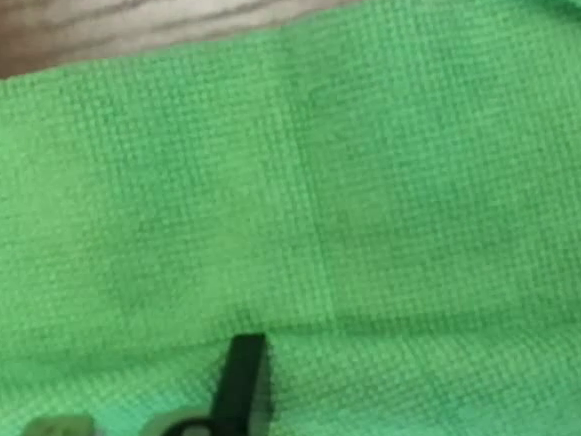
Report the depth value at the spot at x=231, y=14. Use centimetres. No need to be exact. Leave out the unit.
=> 16
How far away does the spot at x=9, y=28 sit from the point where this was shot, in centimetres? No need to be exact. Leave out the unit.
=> 17
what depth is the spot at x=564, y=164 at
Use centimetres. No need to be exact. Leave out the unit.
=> 15
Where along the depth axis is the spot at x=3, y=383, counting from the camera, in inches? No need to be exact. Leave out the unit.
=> 6
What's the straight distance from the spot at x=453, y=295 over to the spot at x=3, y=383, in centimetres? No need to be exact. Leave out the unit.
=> 10
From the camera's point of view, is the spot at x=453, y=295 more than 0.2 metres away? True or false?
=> False
